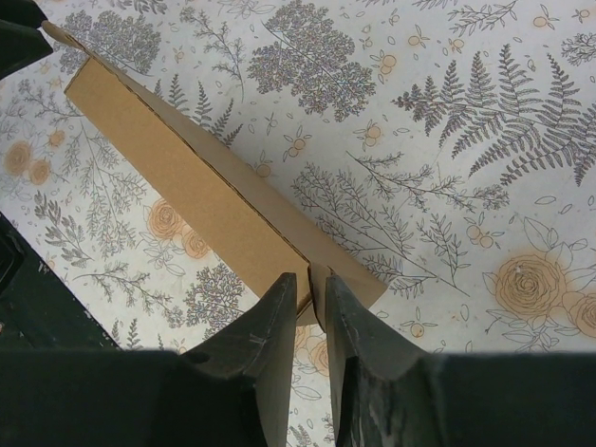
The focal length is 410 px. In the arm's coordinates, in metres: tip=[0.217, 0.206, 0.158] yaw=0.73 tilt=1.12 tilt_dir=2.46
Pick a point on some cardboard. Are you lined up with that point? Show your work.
Cardboard: at (259, 232)
Going straight down, the gripper lands at: (318, 284)
Gap right in the image ≈ -0.030 m
Gap up in the image ≈ 0.025 m
Image right, in the arm's axes = (cos(yaw), sin(yaw)) = (cos(0.73), sin(0.73)) = (0.745, 0.667)
Image up, in the arm's axes = (-sin(yaw), cos(yaw)) = (-0.667, 0.745)
Move = gap right * image right + gap up * image up = -0.030 * (0.745, 0.667) + 0.025 * (-0.667, 0.745) = (-0.039, -0.001) m
New position = tip + move = (0.217, 0.206) + (-0.039, -0.001) = (0.178, 0.205) m
Distance to move = sqrt((-0.039)^2 + (-0.001)^2) = 0.039 m
Lined up (within 0.02 m)? 0.039 >= 0.02, so no
